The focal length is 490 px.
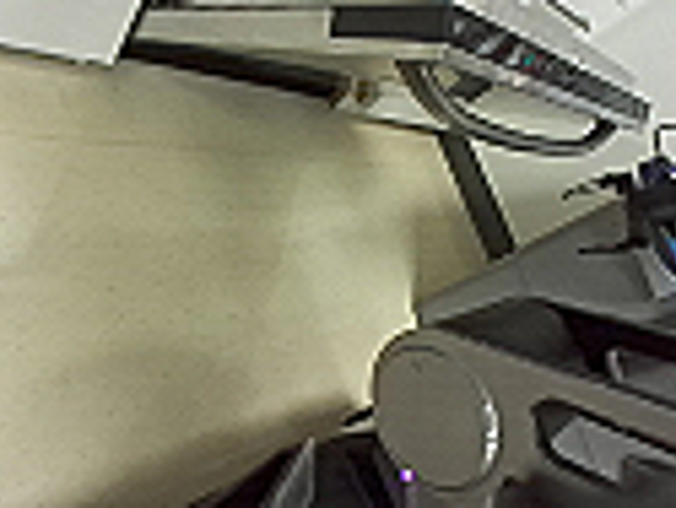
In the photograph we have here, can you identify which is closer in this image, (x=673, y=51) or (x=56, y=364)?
(x=56, y=364)

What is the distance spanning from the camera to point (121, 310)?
0.853 meters

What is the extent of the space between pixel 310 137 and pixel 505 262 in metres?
0.611

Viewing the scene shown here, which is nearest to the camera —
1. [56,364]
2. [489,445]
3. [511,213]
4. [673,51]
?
[489,445]

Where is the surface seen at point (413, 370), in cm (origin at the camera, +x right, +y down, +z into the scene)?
(6.1, 9.3, 38.8)

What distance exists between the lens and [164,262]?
931 mm

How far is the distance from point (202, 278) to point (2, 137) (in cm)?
38.8

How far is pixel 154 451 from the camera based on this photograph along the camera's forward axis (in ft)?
2.615

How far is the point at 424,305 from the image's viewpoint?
1289 mm

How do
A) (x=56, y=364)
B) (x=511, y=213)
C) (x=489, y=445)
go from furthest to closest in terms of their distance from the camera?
(x=511, y=213) → (x=56, y=364) → (x=489, y=445)

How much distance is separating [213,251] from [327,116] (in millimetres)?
612

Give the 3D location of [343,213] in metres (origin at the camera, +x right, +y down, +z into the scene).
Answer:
(0.016, -0.107, 1.293)

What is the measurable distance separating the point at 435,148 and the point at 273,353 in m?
1.079

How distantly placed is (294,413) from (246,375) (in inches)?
4.89

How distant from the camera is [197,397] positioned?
0.870 m

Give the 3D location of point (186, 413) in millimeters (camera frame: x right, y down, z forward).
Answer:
(-252, 268, 848)

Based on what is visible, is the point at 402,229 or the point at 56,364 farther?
the point at 402,229

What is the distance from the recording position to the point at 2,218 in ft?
2.630

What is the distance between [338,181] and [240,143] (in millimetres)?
288

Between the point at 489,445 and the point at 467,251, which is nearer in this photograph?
the point at 489,445

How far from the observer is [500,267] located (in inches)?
43.81

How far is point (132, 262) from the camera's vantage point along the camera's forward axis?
0.896m

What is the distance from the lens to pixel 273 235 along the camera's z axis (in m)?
1.114
